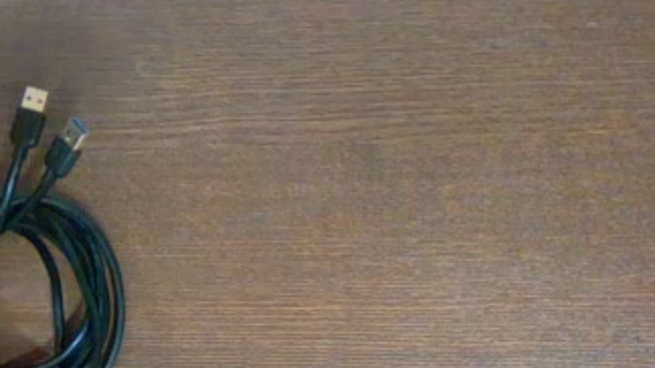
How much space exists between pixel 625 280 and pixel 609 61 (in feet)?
0.44

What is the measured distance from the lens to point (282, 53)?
0.42m

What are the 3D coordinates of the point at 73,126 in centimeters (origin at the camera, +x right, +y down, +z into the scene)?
(-14.4, -3.2, 37.3)

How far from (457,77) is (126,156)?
0.21 metres

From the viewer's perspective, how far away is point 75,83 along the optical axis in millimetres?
418

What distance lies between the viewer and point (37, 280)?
38.1cm

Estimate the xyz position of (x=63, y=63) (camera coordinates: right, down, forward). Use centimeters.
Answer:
(-16.8, -7.6, 42.2)

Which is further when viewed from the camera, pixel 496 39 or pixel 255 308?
pixel 496 39

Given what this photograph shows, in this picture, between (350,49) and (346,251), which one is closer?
(346,251)

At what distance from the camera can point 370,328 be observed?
36.7 centimetres

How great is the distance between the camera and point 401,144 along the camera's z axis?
15.72 inches

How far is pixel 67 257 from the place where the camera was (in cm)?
37.5

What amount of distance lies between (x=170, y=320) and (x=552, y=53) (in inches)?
11.05

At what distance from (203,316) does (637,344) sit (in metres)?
0.24

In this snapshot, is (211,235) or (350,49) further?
(350,49)

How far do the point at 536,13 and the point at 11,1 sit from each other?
33.7 centimetres

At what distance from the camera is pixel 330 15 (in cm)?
42.6

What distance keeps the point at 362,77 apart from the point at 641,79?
0.17 meters

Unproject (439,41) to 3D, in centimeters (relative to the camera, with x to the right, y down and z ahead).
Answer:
(6.9, -8.7, 41.8)

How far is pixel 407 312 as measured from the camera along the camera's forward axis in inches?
14.54

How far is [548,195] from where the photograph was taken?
0.39 meters
